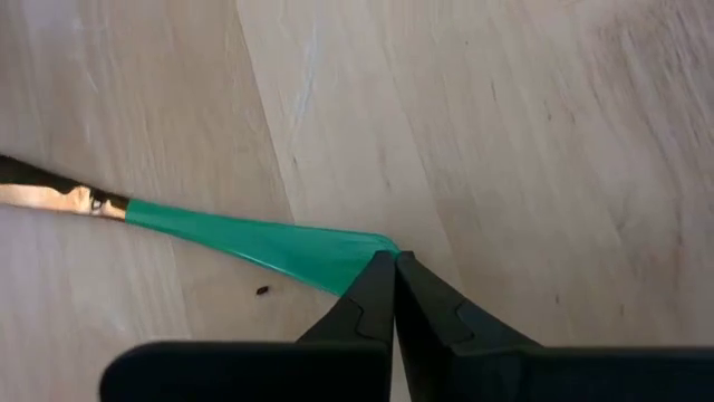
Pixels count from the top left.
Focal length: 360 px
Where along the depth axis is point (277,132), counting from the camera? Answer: 12.3 centimeters
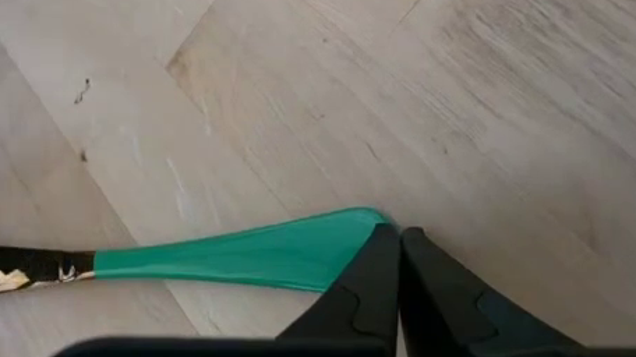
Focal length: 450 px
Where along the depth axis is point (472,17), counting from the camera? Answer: 10.0 centimeters
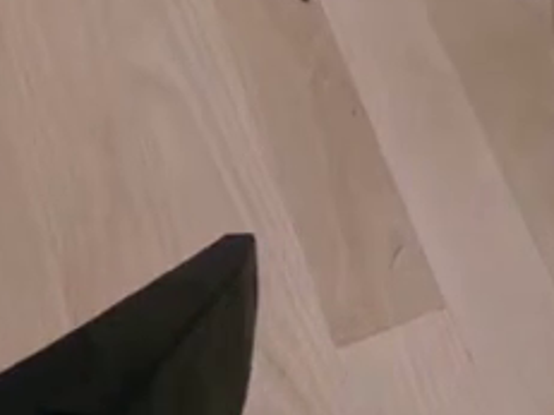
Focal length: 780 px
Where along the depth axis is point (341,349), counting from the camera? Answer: 30.8 centimeters
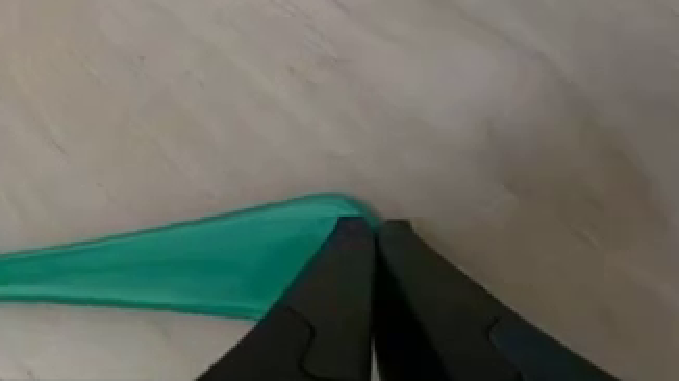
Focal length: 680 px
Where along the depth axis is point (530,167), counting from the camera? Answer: 9.8 centimeters
